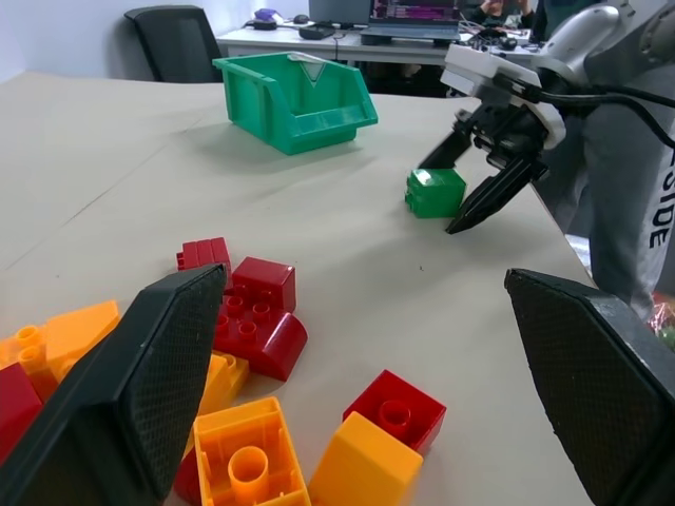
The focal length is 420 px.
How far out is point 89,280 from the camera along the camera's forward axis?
26.6cm

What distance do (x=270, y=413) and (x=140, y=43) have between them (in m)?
1.039

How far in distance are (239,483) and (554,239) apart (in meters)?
0.300

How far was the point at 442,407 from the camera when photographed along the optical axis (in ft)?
0.560

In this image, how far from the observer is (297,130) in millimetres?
440

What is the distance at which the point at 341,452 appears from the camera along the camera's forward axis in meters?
0.152

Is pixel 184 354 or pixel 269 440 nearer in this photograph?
pixel 184 354

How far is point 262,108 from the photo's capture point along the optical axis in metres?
0.459

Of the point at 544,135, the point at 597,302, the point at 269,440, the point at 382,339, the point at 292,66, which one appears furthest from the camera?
the point at 292,66

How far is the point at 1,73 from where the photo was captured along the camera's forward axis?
0.665m

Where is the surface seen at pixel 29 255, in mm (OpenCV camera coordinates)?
(-217, 1, 289)

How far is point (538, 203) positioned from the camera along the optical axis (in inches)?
15.16

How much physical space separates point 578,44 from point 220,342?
33.5 cm

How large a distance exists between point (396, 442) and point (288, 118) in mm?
364

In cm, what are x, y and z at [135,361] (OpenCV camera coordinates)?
(-3.0, 1.6, 6.1)

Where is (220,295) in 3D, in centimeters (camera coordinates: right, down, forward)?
(-2.8, 1.0, 9.9)

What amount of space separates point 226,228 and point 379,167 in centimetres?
19.3

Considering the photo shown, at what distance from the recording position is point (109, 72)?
88.7 centimetres

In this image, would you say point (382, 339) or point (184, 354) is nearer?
point (184, 354)

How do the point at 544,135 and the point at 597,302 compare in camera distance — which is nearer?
the point at 597,302

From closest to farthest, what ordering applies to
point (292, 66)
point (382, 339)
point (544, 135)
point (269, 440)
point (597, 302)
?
point (597, 302), point (269, 440), point (382, 339), point (544, 135), point (292, 66)

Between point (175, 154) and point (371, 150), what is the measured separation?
0.222 metres

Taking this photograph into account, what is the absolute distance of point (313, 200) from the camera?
0.375m
